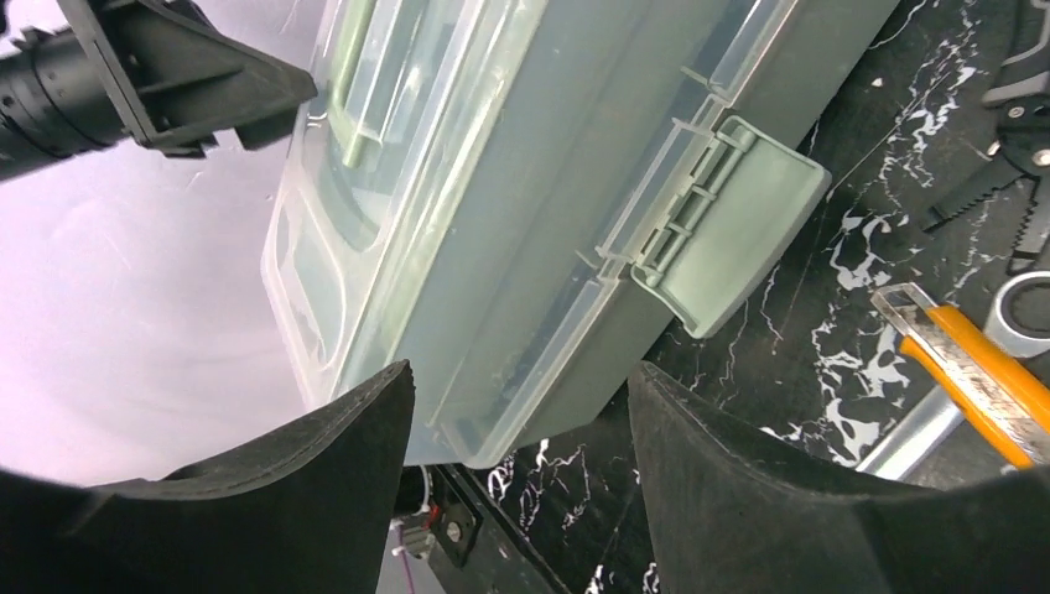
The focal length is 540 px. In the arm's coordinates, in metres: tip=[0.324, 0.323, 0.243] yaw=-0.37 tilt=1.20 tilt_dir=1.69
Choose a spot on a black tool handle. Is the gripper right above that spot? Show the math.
Black tool handle: pixel (1022, 81)
Spot straight below the gripper: (824, 356)
Error right in the picture ≈ 0.091 m
Error up in the picture ≈ 0.120 m
Picture right, in the arm's axes = (cos(yaw), sin(yaw)) = (cos(-0.37), sin(-0.37)) = (0.932, -0.362)
Picture up, in the arm's axes = (-sin(yaw), cos(yaw)) = (0.362, 0.932)
Move = error right * picture right + error up * picture up = 0.091 * (0.932, -0.362) + 0.120 * (0.362, 0.932) = (0.128, 0.079) m
Goal = tip + move = (0.324, 0.323) + (0.128, 0.079) = (0.452, 0.402) m
Distance to move = sqrt(0.128^2 + 0.079^2) = 0.150 m
Lined up (within 0.02 m)? 0.150 >= 0.02, so no
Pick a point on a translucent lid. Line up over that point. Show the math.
Translucent lid: pixel (493, 142)
Spot straight below the gripper: (824, 356)
Error right in the picture ≈ -0.040 m
Error up in the picture ≈ 0.084 m
Picture right, in the arm's axes = (cos(yaw), sin(yaw)) = (cos(-0.37), sin(-0.37)) = (0.932, -0.362)
Picture up, in the arm's axes = (-sin(yaw), cos(yaw)) = (0.362, 0.932)
Move = error right * picture right + error up * picture up = -0.040 * (0.932, -0.362) + 0.084 * (0.362, 0.932) = (-0.007, 0.093) m
Goal = tip + move = (0.324, 0.323) + (-0.007, 0.093) = (0.317, 0.416) m
Distance to move = sqrt((-0.007)^2 + 0.093^2) = 0.093 m
Lined up before moving (within 0.02 m)? 0.093 >= 0.02, so no
